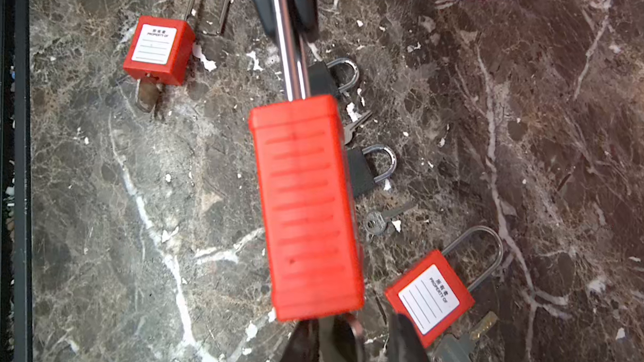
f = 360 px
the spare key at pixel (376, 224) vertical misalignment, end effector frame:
89 mm down.
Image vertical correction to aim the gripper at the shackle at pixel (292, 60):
Up.
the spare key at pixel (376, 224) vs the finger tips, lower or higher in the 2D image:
Higher.
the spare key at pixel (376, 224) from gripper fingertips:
170 mm.
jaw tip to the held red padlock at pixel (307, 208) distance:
38 mm.
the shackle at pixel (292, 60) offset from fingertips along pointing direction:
29 mm.
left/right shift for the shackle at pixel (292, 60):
14 mm to the left.
